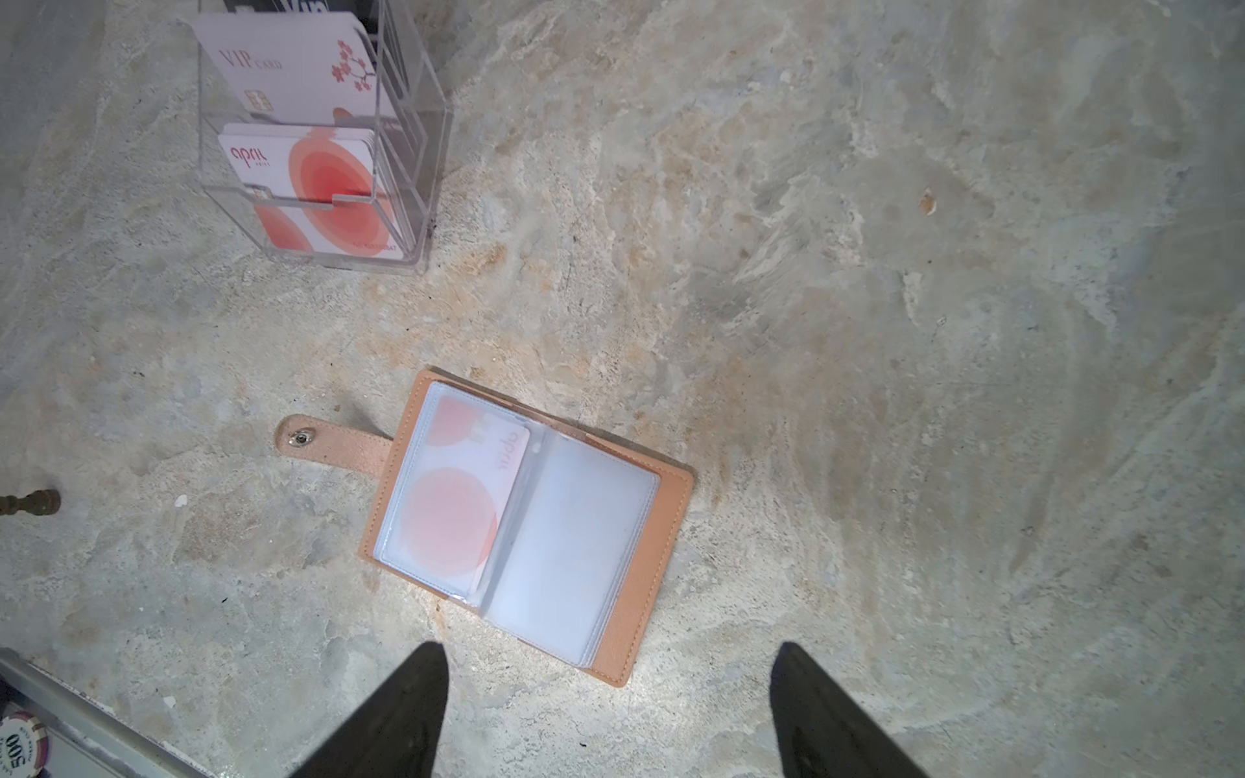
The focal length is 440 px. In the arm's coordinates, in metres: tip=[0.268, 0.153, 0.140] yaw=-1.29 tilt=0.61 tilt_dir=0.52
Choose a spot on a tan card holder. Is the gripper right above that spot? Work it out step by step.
Tan card holder: at (538, 536)
Where the gripper would land: (645, 556)
Error right in the image ≈ -0.057 m
Error up in the image ≈ 0.007 m
Image right, in the arm's axes = (cos(yaw), sin(yaw)) = (cos(-1.29), sin(-1.29)) = (0.277, -0.961)
Image up, in the arm's axes = (-sin(yaw), cos(yaw)) = (0.961, 0.277)
Move = error right × image right + error up × image up = -0.057 × (0.277, -0.961) + 0.007 × (0.961, 0.277) = (-0.009, 0.057) m
New position = tip + move = (0.268, 0.153) + (-0.009, 0.057) = (0.259, 0.210) m
Distance to move = √((-0.009)² + 0.057²) = 0.058 m
Lined up (within 0.02 m)? 0.058 ≥ 0.02, so no
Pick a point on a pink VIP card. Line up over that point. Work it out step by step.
Pink VIP card: at (296, 69)
Where the gripper would land: (645, 556)
Error right in the image ≈ -0.163 m
Error up in the image ≈ 0.217 m
Image right, in the arm's axes = (cos(yaw), sin(yaw)) = (cos(-1.29), sin(-1.29)) = (0.277, -0.961)
Image up, in the arm's axes = (-sin(yaw), cos(yaw)) = (0.961, 0.277)
Move = error right × image right + error up × image up = -0.163 × (0.277, -0.961) + 0.217 × (0.961, 0.277) = (0.163, 0.217) m
New position = tip + move = (0.268, 0.153) + (0.163, 0.217) = (0.431, 0.370) m
Distance to move = √(0.163² + 0.217²) = 0.271 m
Lined up already (within 0.02 m)? 0.271 ≥ 0.02, so no
